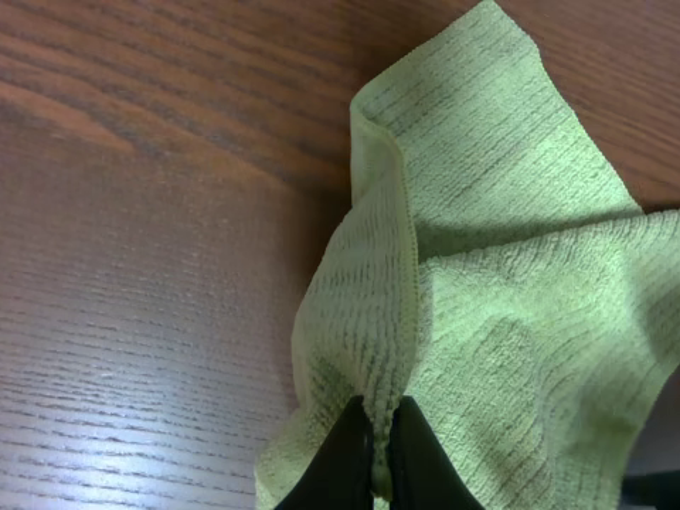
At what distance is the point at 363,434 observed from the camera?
0.247 feet

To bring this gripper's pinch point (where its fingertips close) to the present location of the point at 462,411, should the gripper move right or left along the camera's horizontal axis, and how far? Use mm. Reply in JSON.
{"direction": "right", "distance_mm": 55}

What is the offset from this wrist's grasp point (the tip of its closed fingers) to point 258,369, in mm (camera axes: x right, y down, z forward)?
(-45, 20, 126)

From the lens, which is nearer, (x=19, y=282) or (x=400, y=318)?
(x=400, y=318)

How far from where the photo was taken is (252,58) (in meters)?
0.22

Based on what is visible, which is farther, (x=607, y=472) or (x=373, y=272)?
(x=607, y=472)

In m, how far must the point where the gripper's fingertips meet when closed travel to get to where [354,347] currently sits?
0.02

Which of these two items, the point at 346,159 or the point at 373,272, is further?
the point at 346,159

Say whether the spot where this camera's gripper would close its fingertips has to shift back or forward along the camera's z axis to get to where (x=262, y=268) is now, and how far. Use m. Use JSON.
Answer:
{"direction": "forward", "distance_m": 0.127}

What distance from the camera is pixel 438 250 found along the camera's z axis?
23.1 cm

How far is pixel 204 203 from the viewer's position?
21.9cm

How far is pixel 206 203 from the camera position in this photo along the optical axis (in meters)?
0.22

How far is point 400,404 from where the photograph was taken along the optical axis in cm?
8.6

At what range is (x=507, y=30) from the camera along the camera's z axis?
0.24 m

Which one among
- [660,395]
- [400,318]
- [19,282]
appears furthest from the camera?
[660,395]

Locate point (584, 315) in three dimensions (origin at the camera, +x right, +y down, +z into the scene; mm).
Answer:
(136, 33, 244)

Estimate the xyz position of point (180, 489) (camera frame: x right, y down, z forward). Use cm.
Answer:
(-7.2, 10.7, 21.4)

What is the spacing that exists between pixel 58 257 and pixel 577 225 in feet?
0.84

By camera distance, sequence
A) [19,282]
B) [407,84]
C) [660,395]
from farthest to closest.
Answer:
[660,395], [407,84], [19,282]

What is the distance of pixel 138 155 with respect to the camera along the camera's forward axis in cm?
21.4

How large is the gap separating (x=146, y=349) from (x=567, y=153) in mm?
238

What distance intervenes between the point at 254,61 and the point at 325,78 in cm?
3.4

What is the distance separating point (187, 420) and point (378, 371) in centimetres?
15.4

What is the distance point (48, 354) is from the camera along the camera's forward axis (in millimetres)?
206

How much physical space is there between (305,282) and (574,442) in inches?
6.68

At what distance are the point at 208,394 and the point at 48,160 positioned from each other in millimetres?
124

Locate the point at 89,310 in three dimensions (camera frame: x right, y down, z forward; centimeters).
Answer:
(-10.9, 2.4, 20.9)
